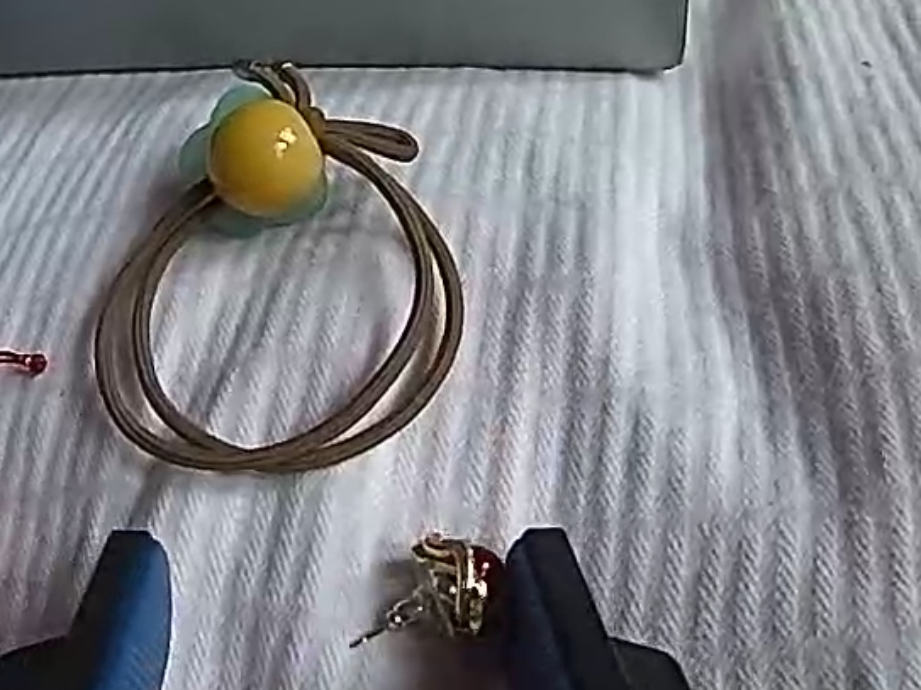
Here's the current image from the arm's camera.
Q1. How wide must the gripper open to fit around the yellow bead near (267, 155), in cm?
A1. 1.7 centimeters

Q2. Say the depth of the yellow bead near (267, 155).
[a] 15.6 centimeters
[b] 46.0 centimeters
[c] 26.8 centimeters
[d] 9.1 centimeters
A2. a

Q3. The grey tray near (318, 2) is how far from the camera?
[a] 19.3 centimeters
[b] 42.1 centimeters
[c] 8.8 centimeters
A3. a

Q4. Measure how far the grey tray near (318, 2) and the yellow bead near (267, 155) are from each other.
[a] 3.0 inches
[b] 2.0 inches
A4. b

